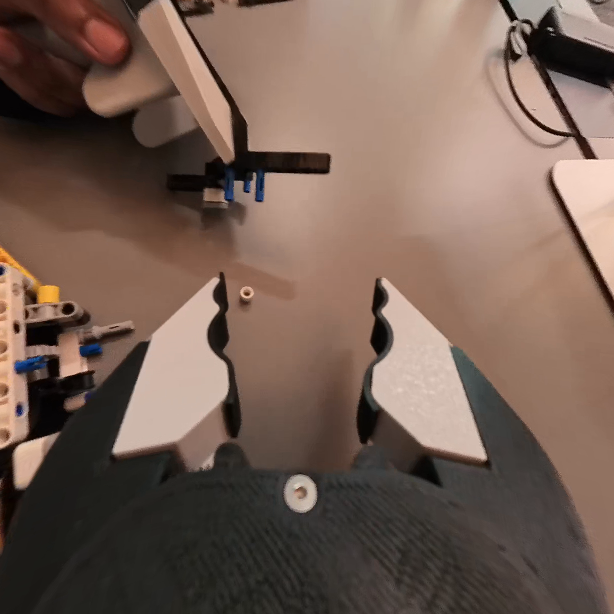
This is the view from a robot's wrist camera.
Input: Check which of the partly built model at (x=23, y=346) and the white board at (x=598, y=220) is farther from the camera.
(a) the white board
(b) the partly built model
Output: (a)
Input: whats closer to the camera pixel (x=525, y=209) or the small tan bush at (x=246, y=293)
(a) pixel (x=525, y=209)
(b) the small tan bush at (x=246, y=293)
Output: (b)
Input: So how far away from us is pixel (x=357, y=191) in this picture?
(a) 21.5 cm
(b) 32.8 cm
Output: (a)
